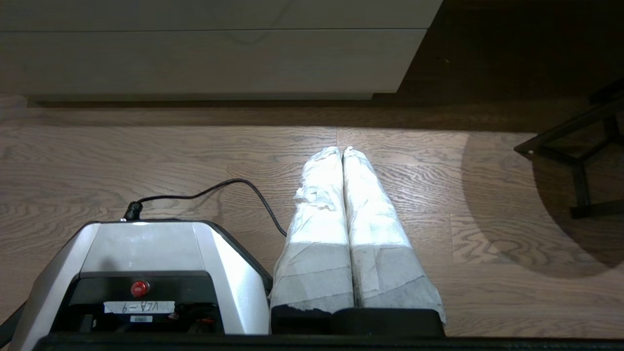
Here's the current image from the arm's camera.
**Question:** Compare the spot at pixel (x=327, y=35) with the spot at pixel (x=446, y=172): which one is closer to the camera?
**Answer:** spot at pixel (x=327, y=35)

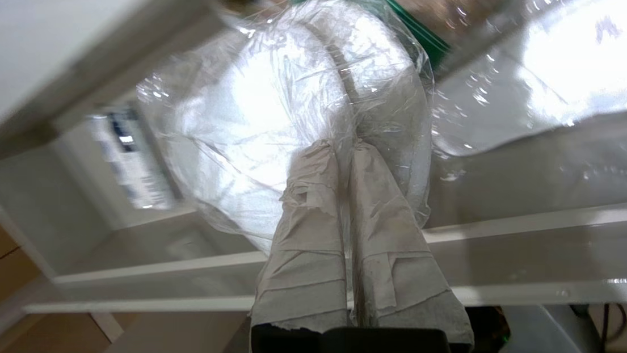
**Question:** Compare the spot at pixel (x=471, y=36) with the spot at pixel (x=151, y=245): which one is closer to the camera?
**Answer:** spot at pixel (x=471, y=36)

